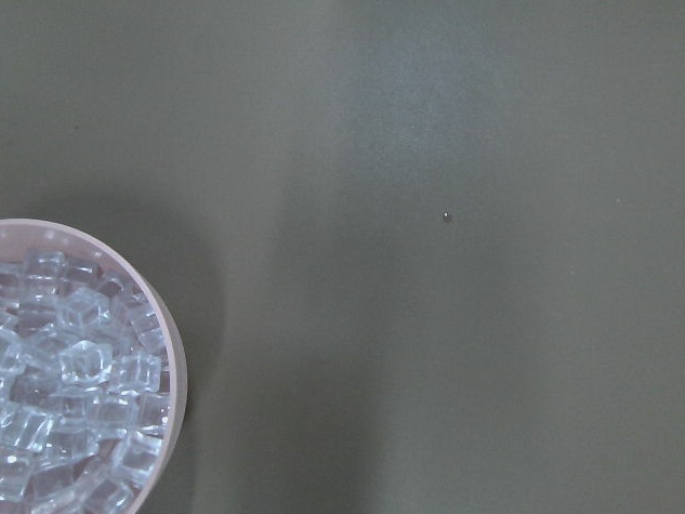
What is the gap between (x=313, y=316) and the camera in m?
0.367

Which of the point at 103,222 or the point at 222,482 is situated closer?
the point at 222,482

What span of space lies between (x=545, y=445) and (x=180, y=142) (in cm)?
35.0

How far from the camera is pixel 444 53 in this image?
0.395m

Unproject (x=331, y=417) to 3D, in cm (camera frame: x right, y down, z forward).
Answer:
(-0.8, 11.3, 35.4)

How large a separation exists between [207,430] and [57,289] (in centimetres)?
13.9

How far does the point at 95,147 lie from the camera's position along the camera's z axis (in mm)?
399

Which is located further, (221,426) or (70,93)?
(70,93)

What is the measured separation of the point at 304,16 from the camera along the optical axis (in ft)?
1.338

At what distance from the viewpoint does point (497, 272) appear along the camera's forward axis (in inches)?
14.35

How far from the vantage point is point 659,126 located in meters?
0.376

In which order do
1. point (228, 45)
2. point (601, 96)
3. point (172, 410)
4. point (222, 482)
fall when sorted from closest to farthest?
point (172, 410) < point (222, 482) < point (601, 96) < point (228, 45)

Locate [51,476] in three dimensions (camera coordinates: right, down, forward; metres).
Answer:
(-0.175, 0.132, 0.299)

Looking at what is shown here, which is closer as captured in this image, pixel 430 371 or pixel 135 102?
pixel 430 371

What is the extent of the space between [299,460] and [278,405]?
4.0 cm

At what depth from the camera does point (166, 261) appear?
1.248 feet

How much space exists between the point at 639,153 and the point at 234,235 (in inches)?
12.20

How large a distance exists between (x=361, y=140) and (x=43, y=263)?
23.8 cm

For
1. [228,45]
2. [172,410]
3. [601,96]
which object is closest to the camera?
[172,410]

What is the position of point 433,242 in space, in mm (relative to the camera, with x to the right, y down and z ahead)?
(67, -10, 371)

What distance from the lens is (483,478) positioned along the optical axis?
1.121ft

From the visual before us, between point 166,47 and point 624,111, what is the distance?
1.201ft

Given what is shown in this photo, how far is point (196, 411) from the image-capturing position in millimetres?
361
